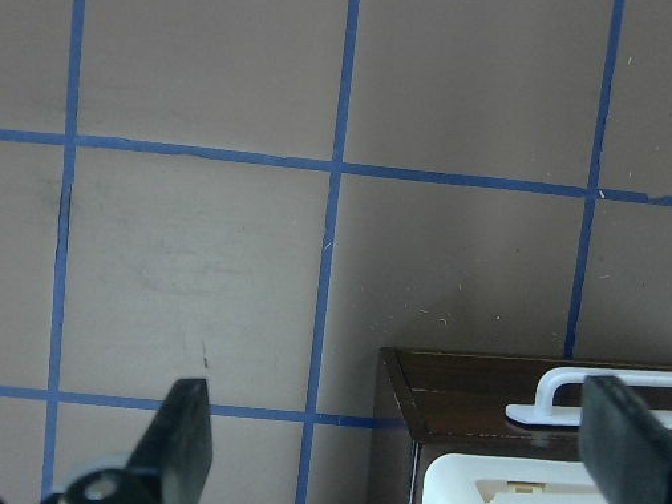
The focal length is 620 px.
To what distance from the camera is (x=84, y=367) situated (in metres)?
0.578

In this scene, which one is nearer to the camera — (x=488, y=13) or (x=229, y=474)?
(x=488, y=13)

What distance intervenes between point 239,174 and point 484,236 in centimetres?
23.2

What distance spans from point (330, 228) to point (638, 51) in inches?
12.86

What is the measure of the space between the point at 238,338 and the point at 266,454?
0.113 meters

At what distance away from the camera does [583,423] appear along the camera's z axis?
14.1cm

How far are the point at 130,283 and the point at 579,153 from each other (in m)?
0.430

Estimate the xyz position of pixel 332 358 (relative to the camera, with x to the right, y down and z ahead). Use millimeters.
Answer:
(-3, 99, 583)

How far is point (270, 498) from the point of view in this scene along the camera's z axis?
1.954ft

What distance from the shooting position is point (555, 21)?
0.554 metres

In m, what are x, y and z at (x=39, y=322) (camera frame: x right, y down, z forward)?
(-0.270, 0.064, 0.573)

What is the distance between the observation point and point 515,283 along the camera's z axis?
0.580 meters

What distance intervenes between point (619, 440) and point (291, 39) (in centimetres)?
49.5

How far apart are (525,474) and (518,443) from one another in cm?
3.3

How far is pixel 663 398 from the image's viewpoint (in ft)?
1.662

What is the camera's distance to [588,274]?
58.0 cm

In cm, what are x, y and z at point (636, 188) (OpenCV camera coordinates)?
(28.1, -6.0, 57.3)

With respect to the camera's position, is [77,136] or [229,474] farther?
[229,474]

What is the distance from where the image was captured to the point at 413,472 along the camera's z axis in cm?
38.0

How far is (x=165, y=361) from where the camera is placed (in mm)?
579
